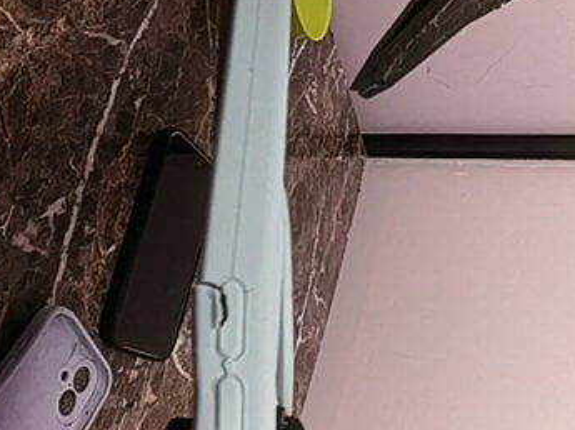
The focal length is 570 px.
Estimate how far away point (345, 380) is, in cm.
70.1
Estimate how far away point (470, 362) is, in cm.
65.7
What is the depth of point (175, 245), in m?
0.38
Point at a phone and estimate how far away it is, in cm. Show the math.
Location: (152, 282)
Edges: (132, 352), (191, 142)
Span in the image = √((191 - 132)² + (352 - 142)²) = 218 px
Actual span ≈ 14.7 cm
Depth = focal length × actual span / span in the image = 570 × 14.7 / 218 = 38.4 cm
